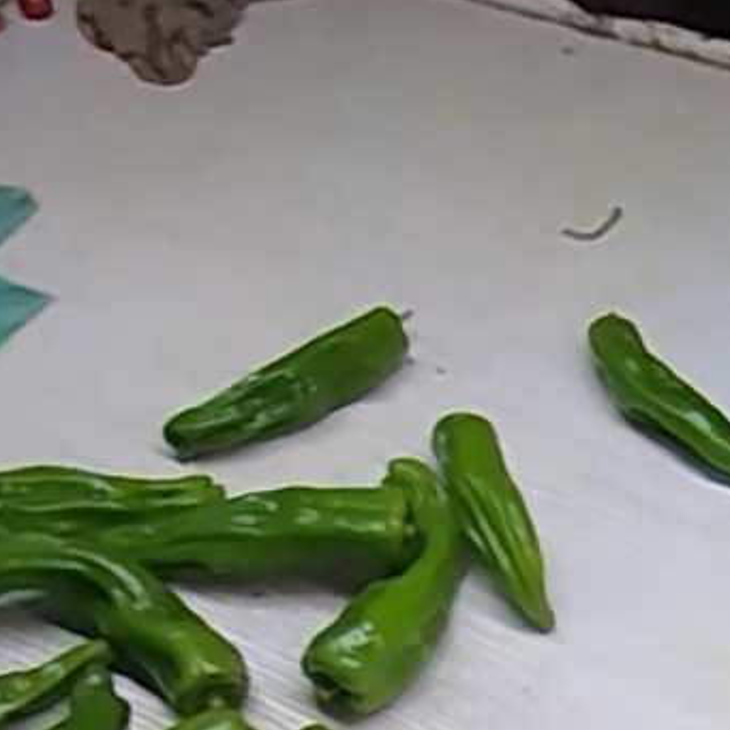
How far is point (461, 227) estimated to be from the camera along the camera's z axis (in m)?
0.849

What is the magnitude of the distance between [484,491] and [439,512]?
0.039 m

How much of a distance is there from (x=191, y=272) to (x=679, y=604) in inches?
16.12

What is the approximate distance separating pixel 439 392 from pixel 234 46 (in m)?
0.498

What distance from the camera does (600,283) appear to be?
0.805 m

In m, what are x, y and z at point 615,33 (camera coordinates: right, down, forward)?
(0.210, -0.274, 1.059)

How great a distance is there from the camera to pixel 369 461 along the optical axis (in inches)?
28.31

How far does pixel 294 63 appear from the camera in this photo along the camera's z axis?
3.720 ft

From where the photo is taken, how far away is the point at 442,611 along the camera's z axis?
0.589 meters

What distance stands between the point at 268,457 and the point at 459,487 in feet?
0.468

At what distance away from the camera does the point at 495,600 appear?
0.617m

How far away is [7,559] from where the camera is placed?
61.1 cm

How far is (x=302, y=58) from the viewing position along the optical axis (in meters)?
1.136

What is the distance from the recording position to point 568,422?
27.81 inches

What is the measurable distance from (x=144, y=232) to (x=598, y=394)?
0.364 metres

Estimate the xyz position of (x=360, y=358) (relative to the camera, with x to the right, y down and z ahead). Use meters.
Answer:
(-0.002, -0.003, 0.748)

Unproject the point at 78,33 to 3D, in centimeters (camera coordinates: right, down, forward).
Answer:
(-24.6, -28.4, 115.9)
